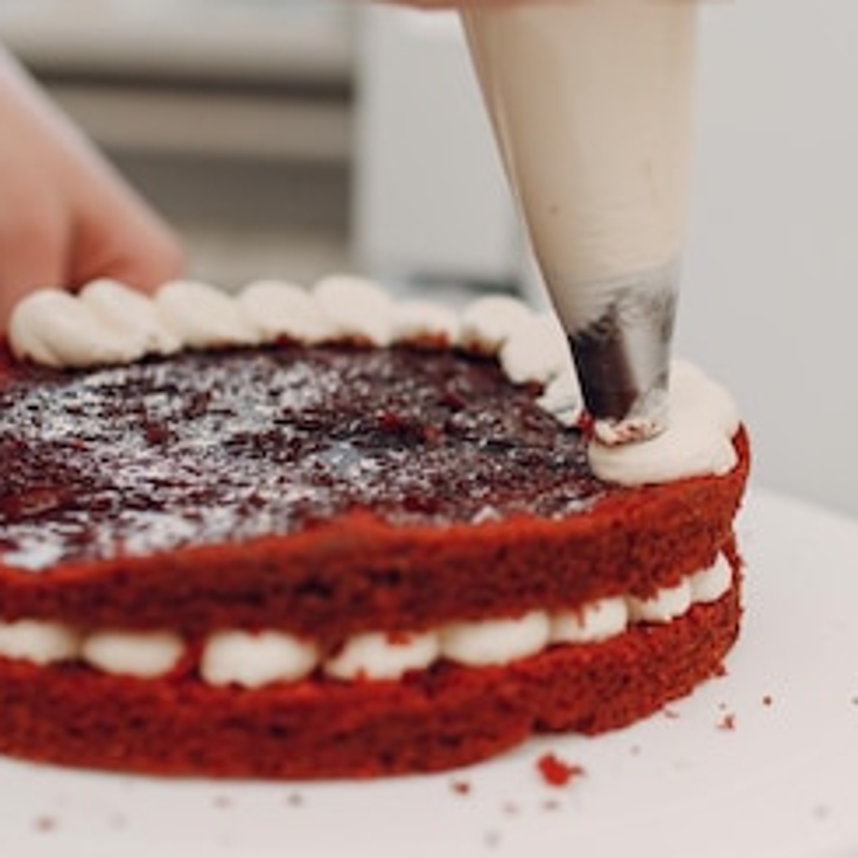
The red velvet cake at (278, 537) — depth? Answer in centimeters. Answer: That's 52.2 centimeters.
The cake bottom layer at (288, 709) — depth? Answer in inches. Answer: The cake bottom layer at (288, 709) sits about 20.3 inches away.
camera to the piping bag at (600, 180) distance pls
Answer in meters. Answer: The piping bag at (600, 180) sits about 0.533 meters away.
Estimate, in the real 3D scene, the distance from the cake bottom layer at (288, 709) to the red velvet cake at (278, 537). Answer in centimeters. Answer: I'd say 3.2 centimeters.
